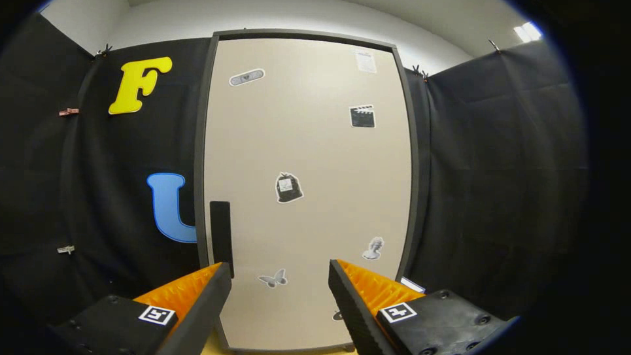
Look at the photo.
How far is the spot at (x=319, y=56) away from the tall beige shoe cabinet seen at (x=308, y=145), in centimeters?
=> roughly 18.8 centimeters
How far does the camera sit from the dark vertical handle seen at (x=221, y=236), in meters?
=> 0.287 meters.
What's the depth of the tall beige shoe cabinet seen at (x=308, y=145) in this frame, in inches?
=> 12.6 inches from the camera.
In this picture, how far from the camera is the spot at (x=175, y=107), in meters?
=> 0.636 meters from the camera.
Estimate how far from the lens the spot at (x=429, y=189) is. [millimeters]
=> Looks like 1022 millimeters.
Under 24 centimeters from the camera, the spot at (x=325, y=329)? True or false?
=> false
